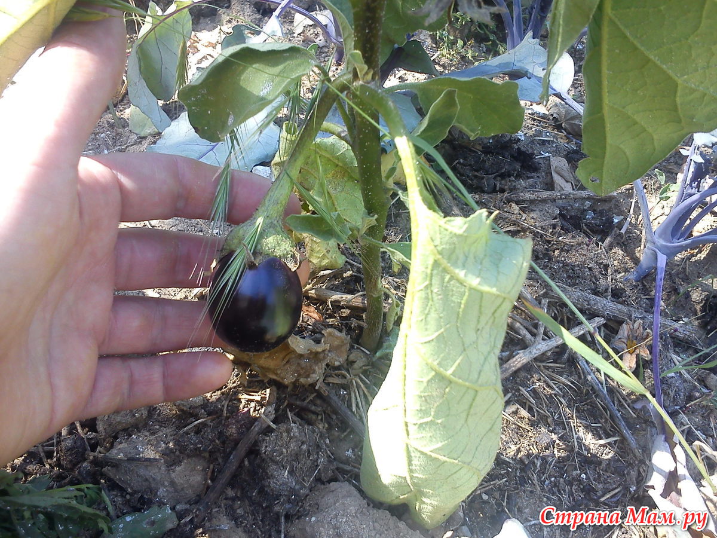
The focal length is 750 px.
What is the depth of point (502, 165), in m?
0.446
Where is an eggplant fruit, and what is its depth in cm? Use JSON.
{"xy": [256, 305], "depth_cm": 26.9}
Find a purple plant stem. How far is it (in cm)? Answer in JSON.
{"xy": [656, 332], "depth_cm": 35.9}
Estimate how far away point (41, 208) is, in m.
0.254
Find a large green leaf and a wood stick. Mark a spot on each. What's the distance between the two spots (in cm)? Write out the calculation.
Large green leaf: pixel (444, 360), depth: about 22.5 cm
Wood stick: pixel (633, 313), depth: about 38.7 cm
Difference in the image plane: about 11.6 cm
Depth difference = 38.7 - 22.5 = 16.2 cm
Distance = sqrt(difference in the image plane^2 + depth difference^2) = sqrt(11.6^2 + 16.2^2) = 19.9 cm
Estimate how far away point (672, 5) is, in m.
0.239
